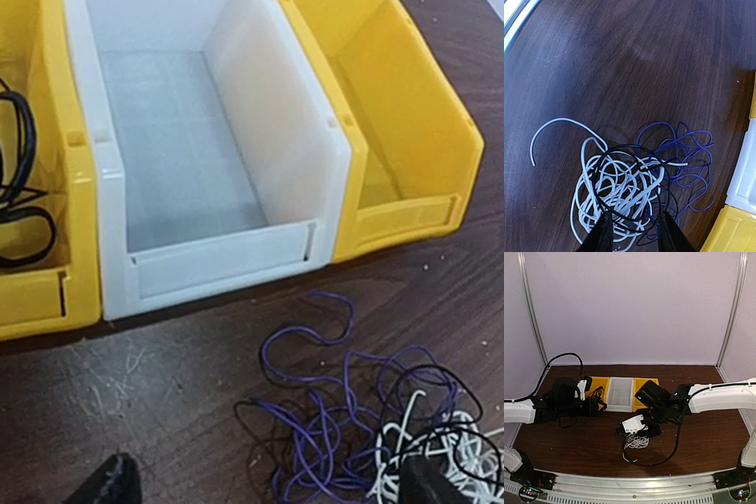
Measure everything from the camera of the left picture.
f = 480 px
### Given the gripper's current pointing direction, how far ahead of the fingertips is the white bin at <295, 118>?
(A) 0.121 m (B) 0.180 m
B

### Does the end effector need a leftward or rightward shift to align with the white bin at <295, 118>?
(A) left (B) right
B

